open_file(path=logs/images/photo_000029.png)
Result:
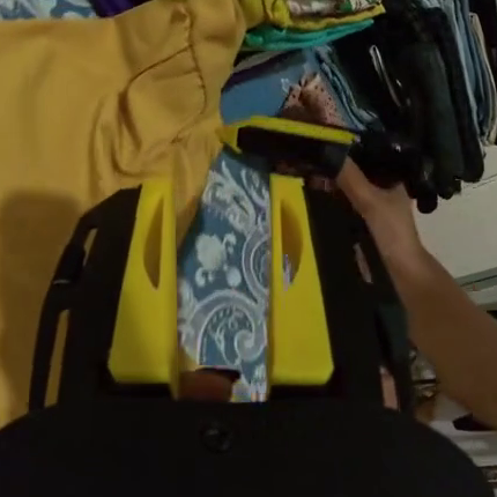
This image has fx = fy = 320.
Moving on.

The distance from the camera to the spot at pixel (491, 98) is 64.3 cm.
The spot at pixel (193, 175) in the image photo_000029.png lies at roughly 30.7 cm from the camera.
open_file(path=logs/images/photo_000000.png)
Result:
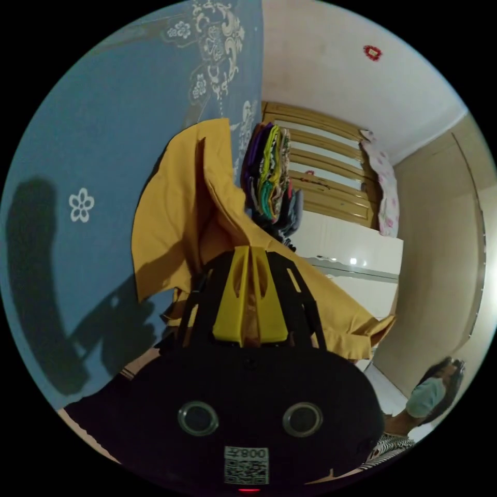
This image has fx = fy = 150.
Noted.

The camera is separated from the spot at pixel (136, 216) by 12.6 cm.
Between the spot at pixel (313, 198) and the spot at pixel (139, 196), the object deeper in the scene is the spot at pixel (313, 198).
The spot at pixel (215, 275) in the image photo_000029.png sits 33.2 cm from the camera.
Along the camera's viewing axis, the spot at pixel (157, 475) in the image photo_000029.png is 4.8 cm out.
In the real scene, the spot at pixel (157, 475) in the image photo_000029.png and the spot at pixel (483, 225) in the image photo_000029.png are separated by 180.5 cm, point to point.
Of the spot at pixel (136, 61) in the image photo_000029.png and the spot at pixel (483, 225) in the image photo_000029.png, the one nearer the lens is the spot at pixel (136, 61) in the image photo_000029.png.
